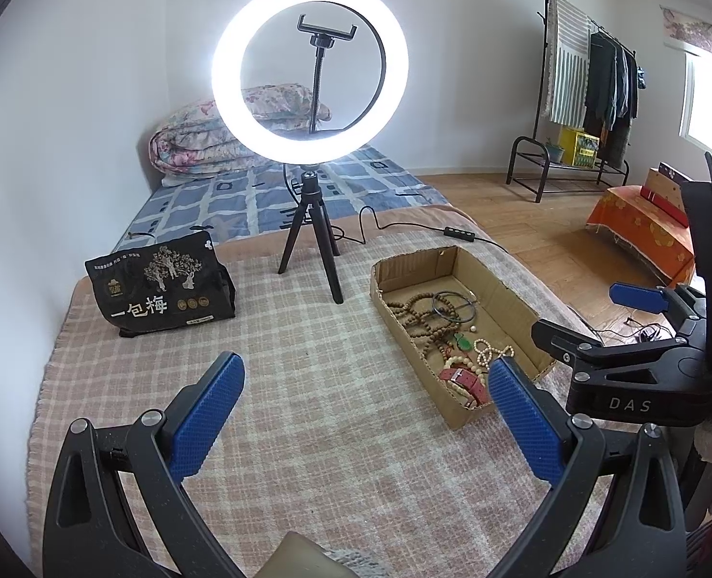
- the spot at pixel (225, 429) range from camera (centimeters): 30.1
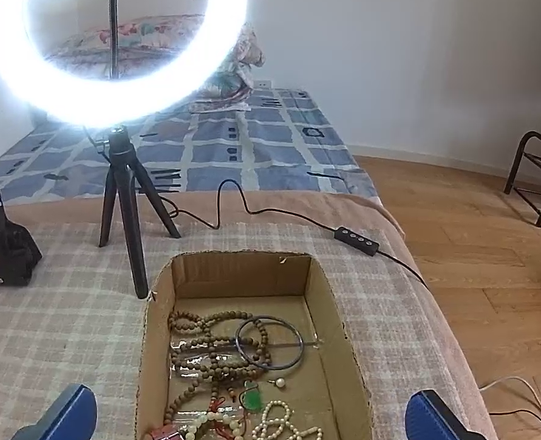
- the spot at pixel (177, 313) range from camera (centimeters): 39.0
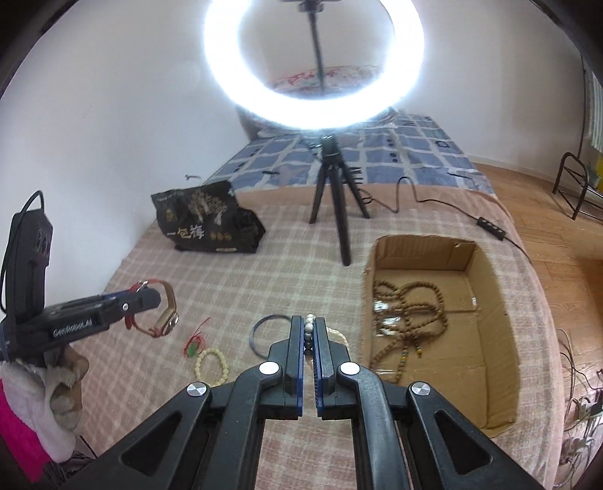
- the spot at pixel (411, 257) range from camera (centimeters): 31.7
